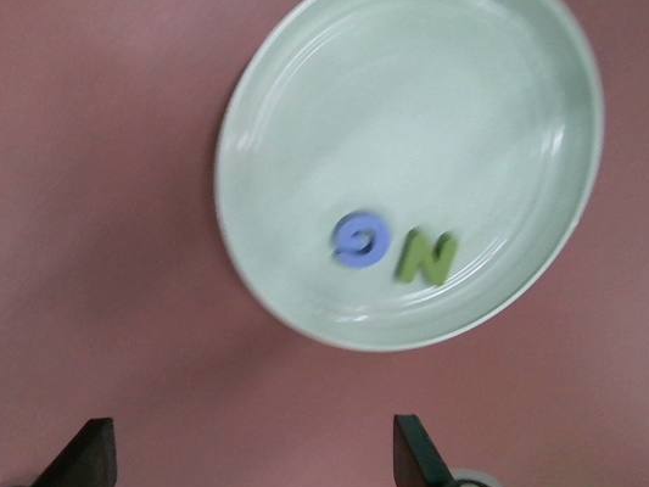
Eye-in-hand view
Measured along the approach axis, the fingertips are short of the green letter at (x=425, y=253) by 11 cm.
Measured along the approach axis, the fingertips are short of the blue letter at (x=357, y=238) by 10 cm.
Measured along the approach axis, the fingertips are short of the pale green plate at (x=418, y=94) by 9 cm.
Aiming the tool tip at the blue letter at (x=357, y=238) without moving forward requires 5 cm to the right and 6 cm up.
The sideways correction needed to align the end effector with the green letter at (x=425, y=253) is 9 cm to the right.
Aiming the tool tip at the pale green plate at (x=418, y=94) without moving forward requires 8 cm to the right and 13 cm up.
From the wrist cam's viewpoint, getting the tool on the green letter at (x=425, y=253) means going up.
